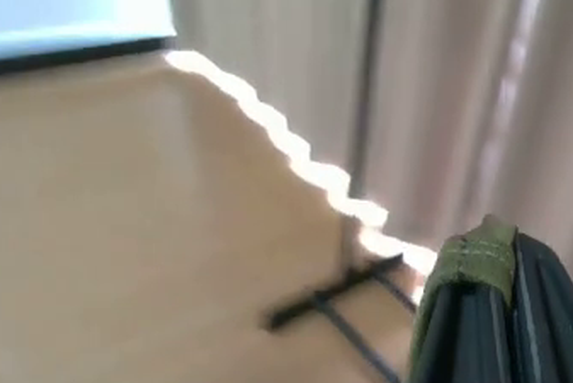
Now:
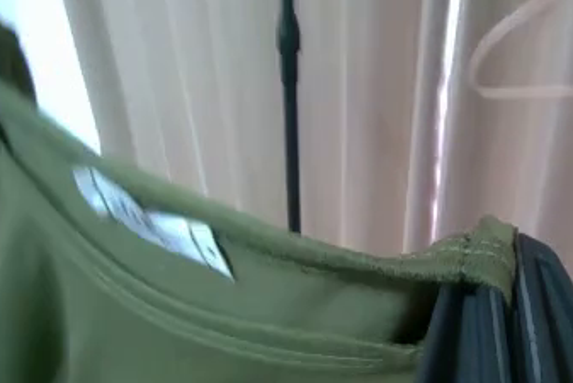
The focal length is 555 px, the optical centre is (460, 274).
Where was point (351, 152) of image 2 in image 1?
[431, 13]
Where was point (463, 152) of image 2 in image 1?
[555, 23]
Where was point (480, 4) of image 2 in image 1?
out of view
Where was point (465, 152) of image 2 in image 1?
[557, 23]
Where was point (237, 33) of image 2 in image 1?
out of view
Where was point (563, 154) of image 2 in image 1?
out of view
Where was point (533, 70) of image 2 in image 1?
out of view
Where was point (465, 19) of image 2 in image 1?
out of view
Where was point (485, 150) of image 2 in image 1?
out of view
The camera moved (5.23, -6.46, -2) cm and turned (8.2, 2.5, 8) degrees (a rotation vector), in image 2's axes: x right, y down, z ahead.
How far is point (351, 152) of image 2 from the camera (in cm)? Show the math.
Match in image 1: (431, 13)
Lens distortion: small
Without the rotation = (431, 13) rotated by (-8.2, -2.5, -8) degrees = (380, 111)
Disparity in y = 111 - 152 = -41 px
Pixels from centre = 111 - 274 = -163 px
Depth = (focal length · move down - pixels from centre · move ahead) / disparity = (555 · (-6.46) - (-163) · (-2)) / (-41) = (-3585.3 - 326) / (-41) = -3911.3 / (-41) = 95.4 cm
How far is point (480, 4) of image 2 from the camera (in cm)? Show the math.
Match in image 1: out of view, so can't triangulate
Depth by eye ≈ 69.9 cm
